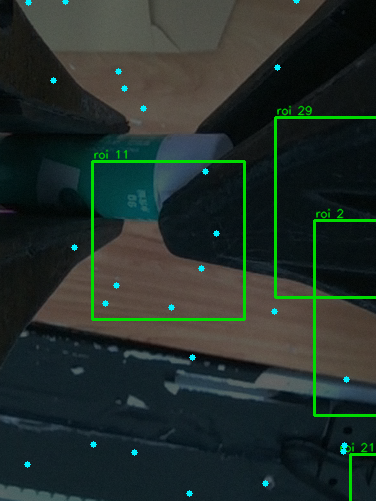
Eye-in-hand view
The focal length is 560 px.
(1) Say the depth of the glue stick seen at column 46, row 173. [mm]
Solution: 121
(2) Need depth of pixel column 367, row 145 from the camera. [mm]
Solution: 69
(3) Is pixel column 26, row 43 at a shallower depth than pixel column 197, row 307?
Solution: Yes.
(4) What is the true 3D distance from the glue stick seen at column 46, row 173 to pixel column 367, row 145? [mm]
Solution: 75
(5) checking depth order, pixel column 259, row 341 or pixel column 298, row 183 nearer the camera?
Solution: pixel column 298, row 183
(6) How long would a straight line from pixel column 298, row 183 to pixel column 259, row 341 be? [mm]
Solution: 288
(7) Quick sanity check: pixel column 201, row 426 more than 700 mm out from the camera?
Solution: No.
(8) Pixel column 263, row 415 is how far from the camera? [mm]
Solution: 381
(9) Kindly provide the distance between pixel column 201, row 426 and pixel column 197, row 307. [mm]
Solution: 86
